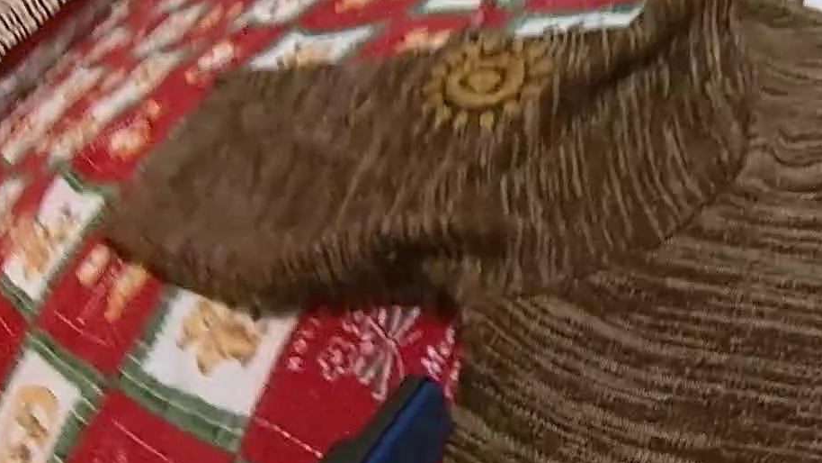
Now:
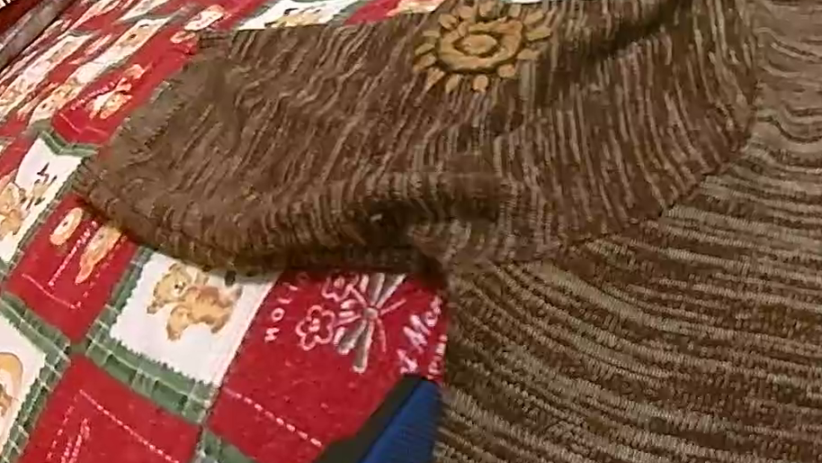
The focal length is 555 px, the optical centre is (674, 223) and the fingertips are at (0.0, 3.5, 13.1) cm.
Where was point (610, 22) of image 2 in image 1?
[609, 54]
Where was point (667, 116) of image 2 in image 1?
[665, 147]
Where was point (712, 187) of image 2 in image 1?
[708, 217]
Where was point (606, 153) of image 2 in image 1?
[606, 188]
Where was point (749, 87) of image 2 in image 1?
[743, 117]
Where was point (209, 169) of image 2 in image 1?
[231, 208]
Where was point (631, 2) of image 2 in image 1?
[629, 34]
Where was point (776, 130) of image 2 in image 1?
[770, 157]
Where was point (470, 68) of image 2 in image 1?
[476, 106]
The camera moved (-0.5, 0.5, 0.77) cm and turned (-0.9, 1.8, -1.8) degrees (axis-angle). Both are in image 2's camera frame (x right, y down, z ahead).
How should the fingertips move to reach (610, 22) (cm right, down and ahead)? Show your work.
In image 1: (609, 54)
Lens distortion: too large to triangulate
Depth by eye ≈ 17.4 cm
Right of the camera ≈ -2.1 cm
Down from the camera ≈ -6.7 cm
Offset = (right, down, depth) - fingertips = (-2.1, -6.7, 17.4) - (0.0, 3.5, 13.1) = (-2.1, -10.2, 4.3) cm
Would closing now pinch that exact spot? no
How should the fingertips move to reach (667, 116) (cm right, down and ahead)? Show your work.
In image 1: (665, 147)
Lens distortion: small
Without the rotation = (665, 147) rotated by (0.9, -1.8, 1.8) degrees = (650, 138)
Parallax in y = 138 - 116 = 22 px
Pixels from centre = 138 - 223 = -85 px
Depth = (focal length × move down - pixels from centre × move ahead) / parallax = (555 × 0.5 - (-85) × 0.77) / 22 = (277.5 - (-65.45)) / 22 = 342.95 / 22 = 15.6 cm
Right of the camera = (x - centre x) × depth / focal length = (667 - 674) × 15.6 / 555 = -0.2 cm
Down from the camera = (y - centre y) × depth / focal length = (116 - 223) × 15.6 / 555 = -3.0 cm
Offset = (right, down, depth) - fingertips = (-0.2, -3.0, 15.6) - (0.0, 3.5, 13.1) = (-0.2, -6.5, 2.5) cm
Would closing now pinch that exact spot? no
